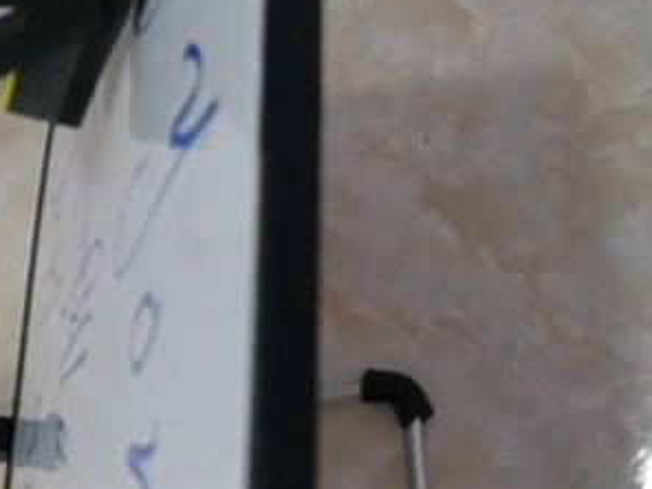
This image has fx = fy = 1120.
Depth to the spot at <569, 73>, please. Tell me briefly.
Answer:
38.6 centimetres, roughly.
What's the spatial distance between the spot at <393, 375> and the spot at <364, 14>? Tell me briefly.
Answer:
~14.4 centimetres
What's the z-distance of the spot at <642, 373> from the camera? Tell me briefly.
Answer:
33.6 centimetres, roughly.
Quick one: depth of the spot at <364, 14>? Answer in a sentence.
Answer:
The camera is 42.5 centimetres from the spot at <364, 14>.
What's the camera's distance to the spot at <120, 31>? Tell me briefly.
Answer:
22.7 centimetres from the camera.
